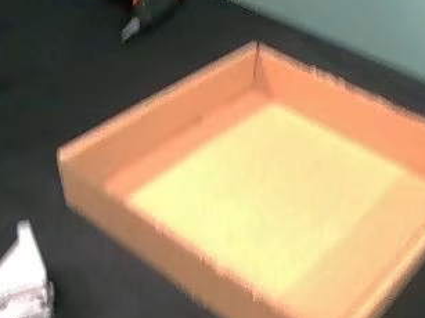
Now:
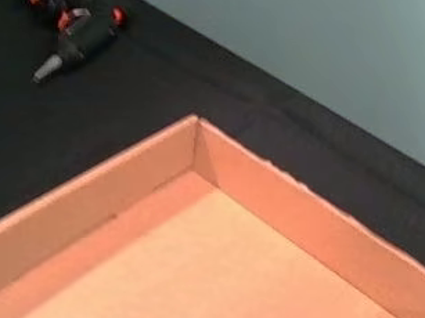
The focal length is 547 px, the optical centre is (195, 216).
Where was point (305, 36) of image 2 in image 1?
[321, 12]
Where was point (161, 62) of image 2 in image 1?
[214, 23]
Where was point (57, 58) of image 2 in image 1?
[136, 22]
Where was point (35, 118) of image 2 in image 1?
[126, 64]
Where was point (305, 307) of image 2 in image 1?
[349, 170]
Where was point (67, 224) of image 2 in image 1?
[171, 121]
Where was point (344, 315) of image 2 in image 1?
[378, 174]
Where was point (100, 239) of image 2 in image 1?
[193, 135]
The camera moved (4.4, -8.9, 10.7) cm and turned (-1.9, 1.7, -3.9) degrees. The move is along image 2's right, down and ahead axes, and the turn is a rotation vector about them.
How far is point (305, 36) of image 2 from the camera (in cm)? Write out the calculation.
In image 1: (321, 12)
Lens distortion: small
With the camera's turn undone = (321, 12) rotated by (1.9, -1.7, 3.9) degrees = (320, 1)
Shift in y = 1 - 36 = -35 px
Pixels from centre = 1 - 216 = -215 px
Depth = (focal length * move down - pixels from centre * move ahead) / shift = (547 * (-8.9) - (-215) * 10.7) / (-35) = (-4868.3 - (-2300.5)) / (-35) = -2567.8 / (-35) = 73.4 cm
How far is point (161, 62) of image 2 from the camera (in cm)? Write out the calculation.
In image 1: (214, 23)
Lens distortion: small
With the camera's turn undone = (214, 23) rotated by (1.9, -1.7, 3.9) degrees = (212, 4)
Shift in y = 4 - 62 = -58 px
Pixels from centre = 4 - 216 = -212 px
Depth = (focal length * move down - pixels from centre * move ahead) / shift = (547 * (-8.9) - (-212) * 10.7) / (-58) = (-4868.3 - (-2268.4)) / (-58) = -2599.9 / (-58) = 44.8 cm
